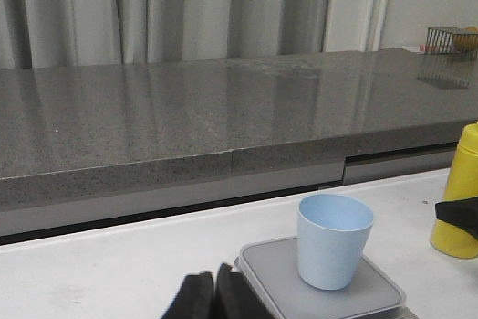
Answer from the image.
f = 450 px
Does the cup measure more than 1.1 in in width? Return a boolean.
True
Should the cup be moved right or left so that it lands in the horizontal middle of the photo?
left
